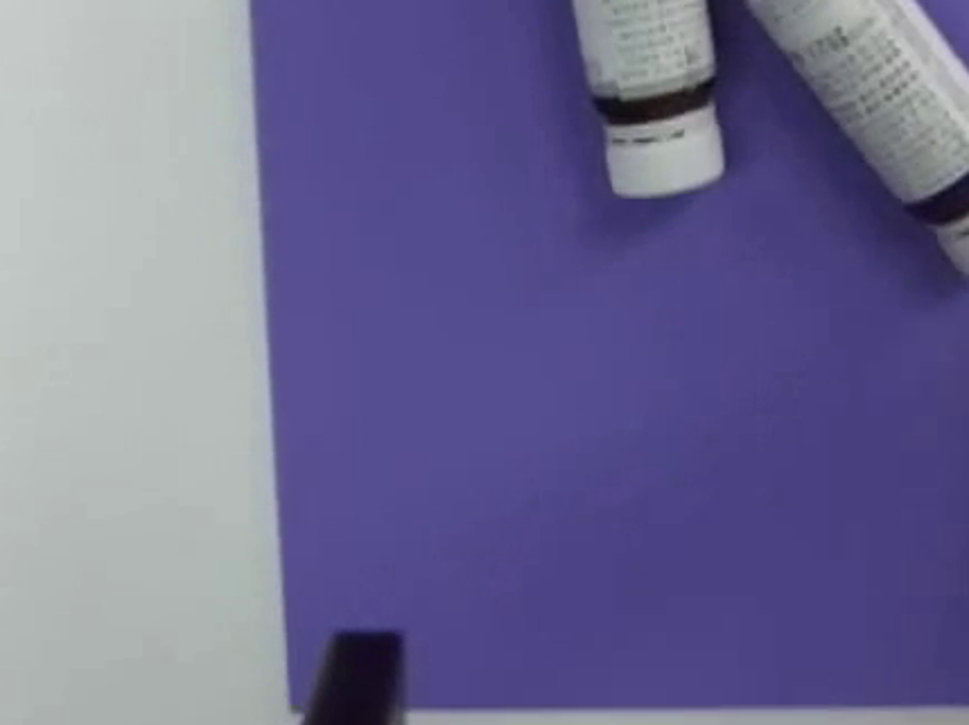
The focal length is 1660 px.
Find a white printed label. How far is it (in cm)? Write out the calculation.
Location: (857, 35)
Edge pixels: (824, 107), (932, 25)
Size in pixels = √((932 - 824)² + (107 - 25)²) = 136 px
Actual size ≈ 2.4 cm
Depth = focal length · actual size / size in pixels = 1660 · 2.4 / 136 = 29.3 cm
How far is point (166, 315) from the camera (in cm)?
33.7
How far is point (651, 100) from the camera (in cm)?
30.4
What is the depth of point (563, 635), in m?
0.372
